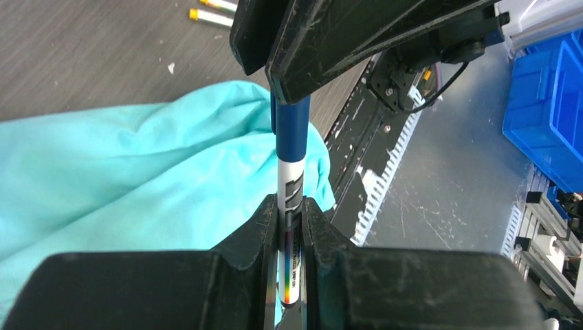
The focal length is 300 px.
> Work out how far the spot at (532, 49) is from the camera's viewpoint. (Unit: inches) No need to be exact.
About 25 inches from the camera.
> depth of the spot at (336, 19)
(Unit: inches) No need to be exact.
3 inches, roughly.
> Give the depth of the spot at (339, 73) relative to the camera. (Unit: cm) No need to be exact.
8 centimetres from the camera.
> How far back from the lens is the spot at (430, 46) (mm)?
Close to 408 millimetres.
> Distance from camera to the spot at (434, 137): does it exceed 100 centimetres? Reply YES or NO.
NO.
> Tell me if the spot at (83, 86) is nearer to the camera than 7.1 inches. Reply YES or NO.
NO.
